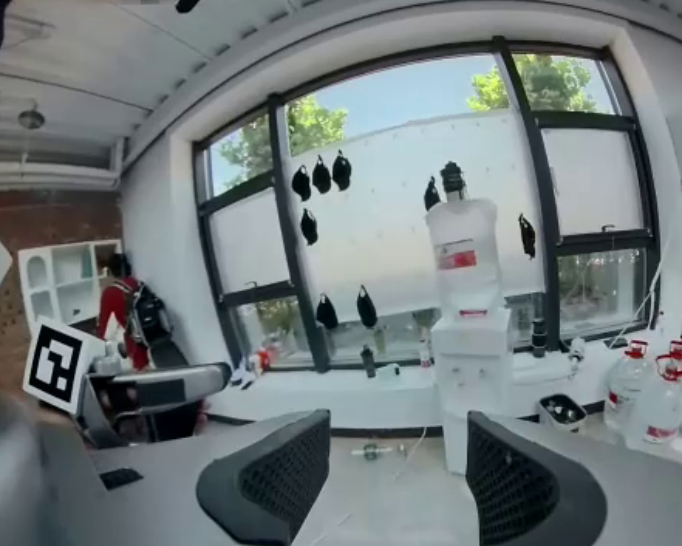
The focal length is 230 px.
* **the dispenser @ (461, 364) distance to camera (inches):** 31
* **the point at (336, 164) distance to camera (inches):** 62
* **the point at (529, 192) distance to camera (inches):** 45
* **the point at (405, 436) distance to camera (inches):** 49
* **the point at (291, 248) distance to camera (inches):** 67
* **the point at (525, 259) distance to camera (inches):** 47
